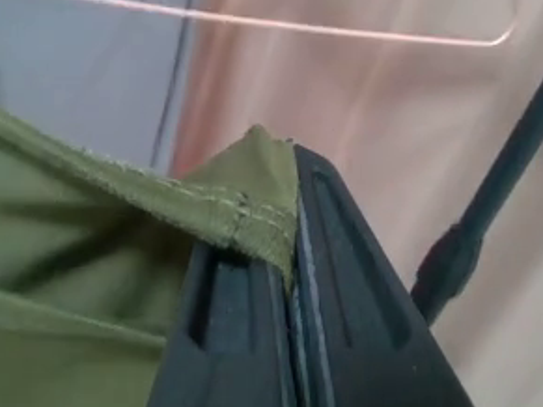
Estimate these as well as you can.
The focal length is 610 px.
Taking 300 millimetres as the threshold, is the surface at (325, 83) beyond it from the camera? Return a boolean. True
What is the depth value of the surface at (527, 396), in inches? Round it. Around 32 inches.
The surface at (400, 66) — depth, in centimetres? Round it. Around 66 centimetres.
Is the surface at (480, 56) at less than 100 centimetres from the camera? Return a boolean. True
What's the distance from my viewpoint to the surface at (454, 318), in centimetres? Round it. Around 79 centimetres.
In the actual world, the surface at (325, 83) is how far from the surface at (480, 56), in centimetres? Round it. Around 16 centimetres.
